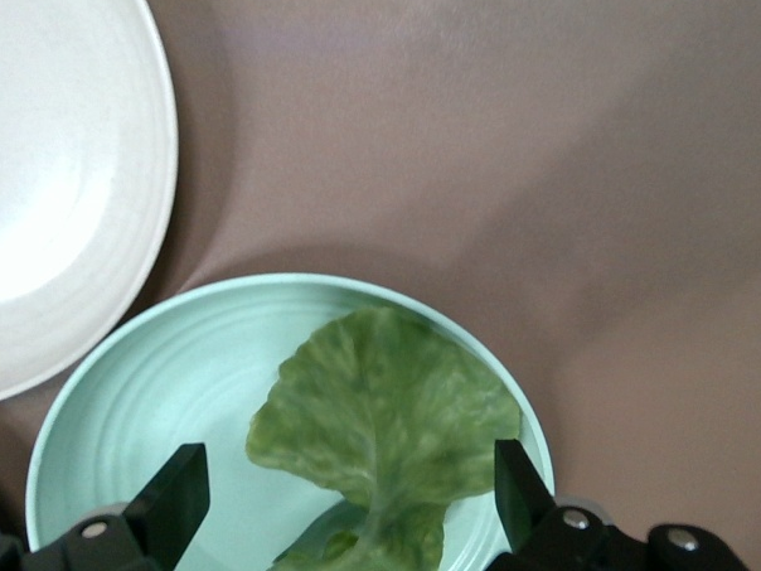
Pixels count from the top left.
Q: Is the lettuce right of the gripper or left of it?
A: right
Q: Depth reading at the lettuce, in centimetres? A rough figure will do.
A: 17 cm
